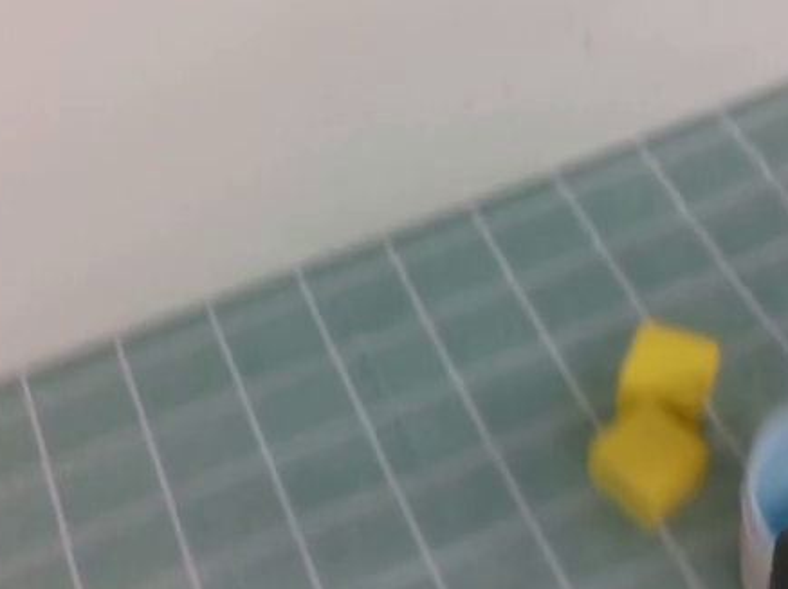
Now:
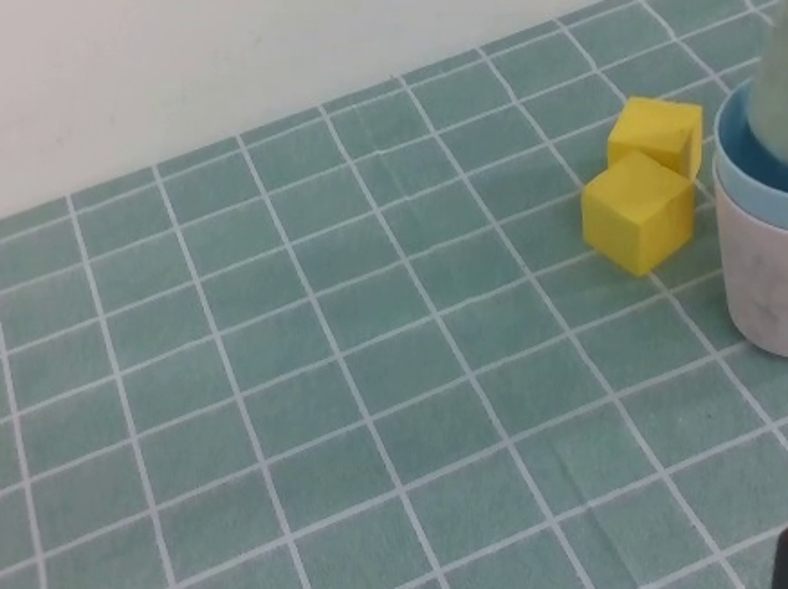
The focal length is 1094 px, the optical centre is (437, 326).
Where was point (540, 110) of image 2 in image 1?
[542, 300]
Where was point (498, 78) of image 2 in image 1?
[497, 256]
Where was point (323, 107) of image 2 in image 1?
[302, 271]
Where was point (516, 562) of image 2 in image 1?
out of view
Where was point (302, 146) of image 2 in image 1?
[285, 323]
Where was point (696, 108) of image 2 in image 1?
[713, 344]
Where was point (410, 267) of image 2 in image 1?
[404, 502]
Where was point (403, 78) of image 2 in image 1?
[390, 242]
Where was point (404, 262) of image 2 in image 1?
[398, 495]
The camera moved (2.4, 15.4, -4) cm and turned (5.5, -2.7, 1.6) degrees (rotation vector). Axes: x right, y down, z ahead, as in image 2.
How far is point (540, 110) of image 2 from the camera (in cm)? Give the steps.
Same point in image 1: (542, 300)
Lens distortion: small
Corrected for the turn = (542, 300) rotated by (-5.5, 2.7, -1.6) degrees = (595, 402)
Disparity in y = 402 - 110 = 292 px
Pixels from centre = 402 - 326 = 76 px
Depth = (focal length * move down - pixels from centre * move ahead) / disparity = (1094 * 15.4 - 76 * (-4)) / 292 = (16847.6 - (-304)) / 292 = 17151.6 / 292 = 58.7 cm
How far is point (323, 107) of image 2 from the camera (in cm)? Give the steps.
Same point in image 1: (302, 271)
Lens distortion: small
Corrected for the turn = (302, 271) rotated by (-5.5, 2.7, -1.6) degrees = (354, 379)
Disparity in y = 379 - 107 = 272 px
Pixels from centre = 379 - 326 = 53 px
Depth = (focal length * move down - pixels from centre * move ahead) / disparity = (1094 * 15.4 - 53 * (-4)) / 272 = (16847.6 - (-212)) / 272 = 17059.6 / 272 = 62.7 cm
